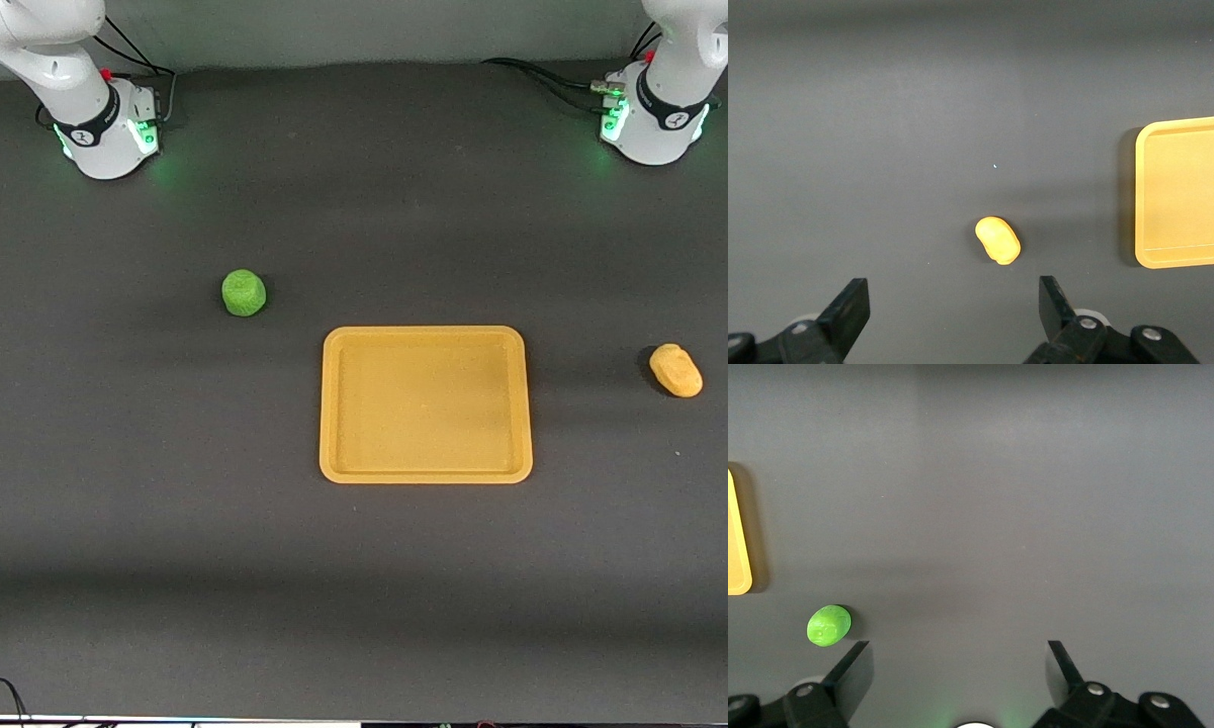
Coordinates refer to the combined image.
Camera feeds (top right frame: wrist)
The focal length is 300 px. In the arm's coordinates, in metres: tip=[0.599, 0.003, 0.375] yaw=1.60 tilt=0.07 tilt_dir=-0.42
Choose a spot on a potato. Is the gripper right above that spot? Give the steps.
Potato: at (999, 240)
Spot straight below the gripper: (973, 188)
Error right in the picture ≈ 0.043 m
Error up in the picture ≈ -0.082 m
Picture right, in the arm's axes = (cos(yaw), sin(yaw)) = (cos(1.60), sin(1.60)) = (-0.029, 1.000)
Picture up, in the arm's axes = (-sin(yaw), cos(yaw)) = (-1.000, -0.029)
Move = error right × picture right + error up × picture up = 0.043 × (-0.029, 1.000) + (-0.082) × (-1.000, -0.029) = (0.081, 0.045) m
New position = tip + move = (0.599, 0.003) + (0.081, 0.045) = (0.680, 0.048) m
Distance to move = √(0.081² + 0.045²) = 0.093 m
Lined up (within 0.02 m)? 0.093 ≥ 0.02, so no
